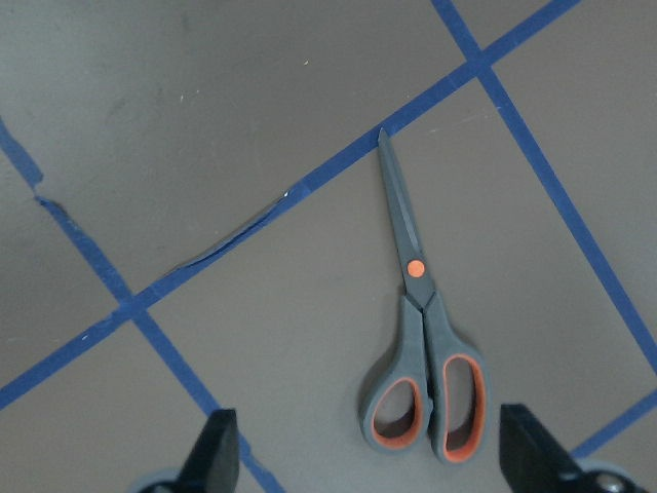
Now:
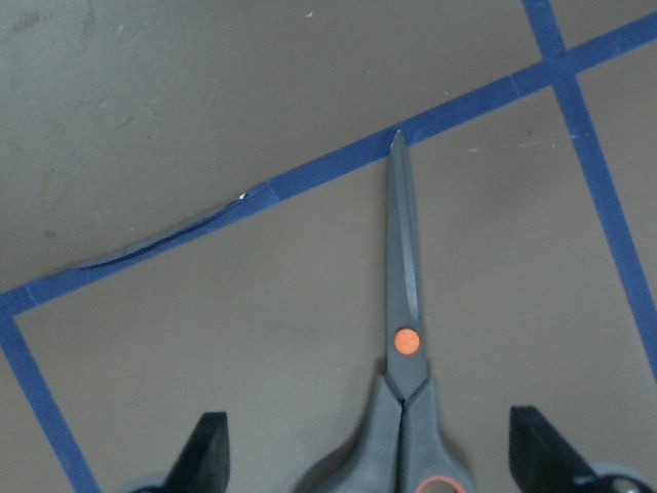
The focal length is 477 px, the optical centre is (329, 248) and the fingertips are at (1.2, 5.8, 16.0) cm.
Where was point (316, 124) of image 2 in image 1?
[325, 135]
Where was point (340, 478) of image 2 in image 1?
[390, 370]
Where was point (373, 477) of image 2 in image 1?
[412, 363]
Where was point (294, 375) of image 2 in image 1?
[343, 309]
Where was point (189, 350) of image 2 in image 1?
[270, 307]
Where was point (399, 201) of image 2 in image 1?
[391, 176]
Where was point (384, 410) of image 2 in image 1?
[410, 318]
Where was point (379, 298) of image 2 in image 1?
[391, 244]
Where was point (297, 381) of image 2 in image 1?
[346, 313]
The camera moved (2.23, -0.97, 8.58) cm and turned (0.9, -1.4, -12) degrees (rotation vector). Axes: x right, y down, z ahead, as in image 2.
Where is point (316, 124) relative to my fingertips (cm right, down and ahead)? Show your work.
Match in image 1: (325, 135)
Lens distortion: small
With the camera's turn undone = (325, 135) rotated by (-0.9, 1.4, 12) degrees = (359, 146)
Shift in x = 359 - 316 = 43 px
Pixels from centre = 359 - 329 = 30 px
Depth = (focal length * move right - pixels from centre * move ahead) / shift = (477 * 2.23 - 30 * 8.58) / 43 = (1063.71 - 257.4) / 43 = 806.31 / 43 = 18.8 cm
Right of the camera = (x - centre x) * depth / focal length = (316 - 329) * 18.8 / 477 = -0.5 cm
Down from the camera = (y - centre y) * depth / focal length = (124 - 248) * 18.8 / 477 = -4.9 cm
From the fingertips = (right, down, depth) - fingertips = (-0.5, -4.9, 18.8) - (1.2, 5.8, 16.0) = (-1.7, -10.7, 2.8) cm
Between the fingers? no
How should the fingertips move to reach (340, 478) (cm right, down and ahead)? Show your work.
Match in image 1: (390, 370)
Lens distortion: small
With the camera's turn undone = (390, 370) rotated by (-0.9, 1.4, 12) degrees = (374, 390)
Shift in y = 390 - 478 = -88 px
Pixels from centre = 390 - 248 = 142 px
Depth = (focal length * move down - pixels from centre * move ahead) / shift = (477 * (-0.97) - 142 * 8.58) / (-88) = (-462.69 - 1218.36) / (-88) = -1681.05 / (-88) = 19.1 cm
Right of the camera = (x - centre x) * depth / focal length = (340 - 329) * 19.1 / 477 = 0.4 cm
Down from the camera = (y - centre y) * depth / focal length = (478 - 248) * 19.1 / 477 = 9.2 cm
From the fingertips = (right, down, depth) - fingertips = (0.4, 9.2, 19.1) - (1.2, 5.8, 16.0) = (-0.8, 3.4, 3.1) cm
Between the fingers? no
